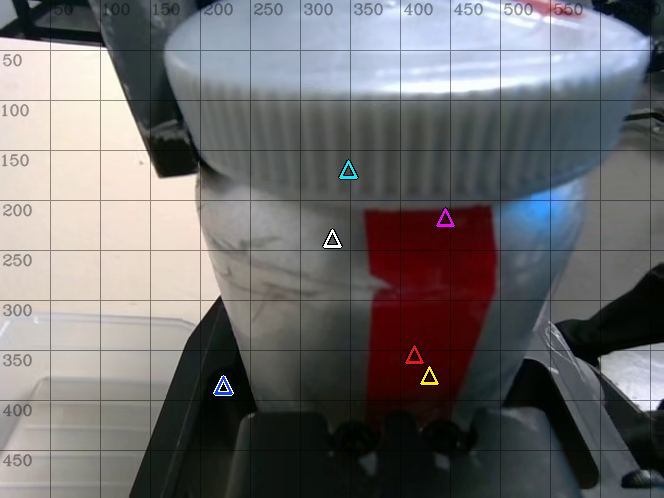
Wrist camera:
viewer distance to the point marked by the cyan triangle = 5.2 centimeters
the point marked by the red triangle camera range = 6.4 centimeters
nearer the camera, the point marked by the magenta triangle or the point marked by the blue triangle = the point marked by the magenta triangle
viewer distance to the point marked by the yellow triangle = 6.7 centimeters
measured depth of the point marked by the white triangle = 5.7 centimeters
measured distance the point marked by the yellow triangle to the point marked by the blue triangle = 4.3 centimeters
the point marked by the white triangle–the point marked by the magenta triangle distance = 1.6 centimeters
